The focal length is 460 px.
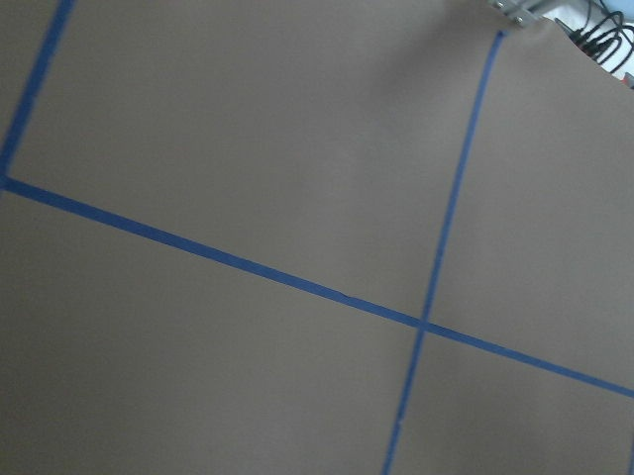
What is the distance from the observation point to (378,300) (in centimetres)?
47.1

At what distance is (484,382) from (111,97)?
0.479m

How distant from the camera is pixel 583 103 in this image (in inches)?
23.44

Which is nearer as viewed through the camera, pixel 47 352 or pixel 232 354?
pixel 47 352

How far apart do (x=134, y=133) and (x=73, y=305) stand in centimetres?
14.6

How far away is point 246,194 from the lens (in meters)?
0.416

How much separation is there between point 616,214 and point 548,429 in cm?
30.0

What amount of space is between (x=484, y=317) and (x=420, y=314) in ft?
0.294

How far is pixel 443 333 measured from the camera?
50.3 cm

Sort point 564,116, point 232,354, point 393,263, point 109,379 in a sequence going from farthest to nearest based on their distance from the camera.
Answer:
point 564,116
point 393,263
point 232,354
point 109,379

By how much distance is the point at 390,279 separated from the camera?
477mm

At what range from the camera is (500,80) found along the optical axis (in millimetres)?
538

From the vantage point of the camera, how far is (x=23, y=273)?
1.140ft

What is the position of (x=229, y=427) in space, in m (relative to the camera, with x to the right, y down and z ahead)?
(-0.078, 0.166, 0.409)

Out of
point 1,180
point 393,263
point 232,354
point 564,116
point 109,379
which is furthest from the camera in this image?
point 564,116

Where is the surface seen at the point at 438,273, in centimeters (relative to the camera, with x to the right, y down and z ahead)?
(13.1, 3.6, 50.1)

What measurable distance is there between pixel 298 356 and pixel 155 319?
0.136m

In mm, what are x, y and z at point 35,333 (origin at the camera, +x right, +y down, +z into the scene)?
(-215, 71, 350)

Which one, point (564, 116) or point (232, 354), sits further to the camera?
point (564, 116)

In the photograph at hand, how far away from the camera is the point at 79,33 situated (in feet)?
1.189

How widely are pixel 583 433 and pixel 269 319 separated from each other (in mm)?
457

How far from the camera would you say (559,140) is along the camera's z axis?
57.6 cm

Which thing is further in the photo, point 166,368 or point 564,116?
point 564,116
